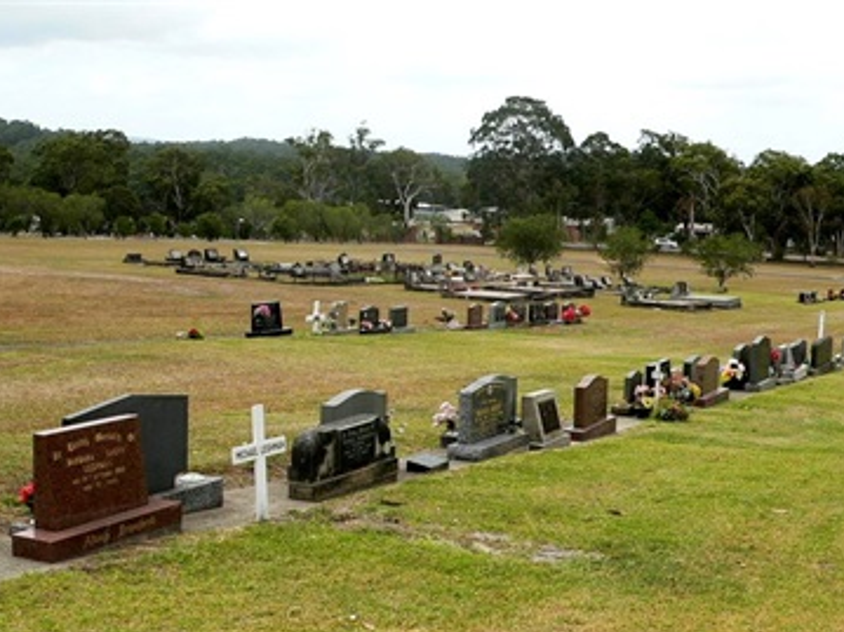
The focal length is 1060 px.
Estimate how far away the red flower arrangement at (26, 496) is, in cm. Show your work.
Edges: (31, 480), (29, 513)
Real size ≈ 31.4 cm
Size in the image = √((31 − 29)² + (513 − 480)²) = 33 px
Depth = focal length × real size / size in the image = 1060 × 31.4 / 33 = 1008.6 cm
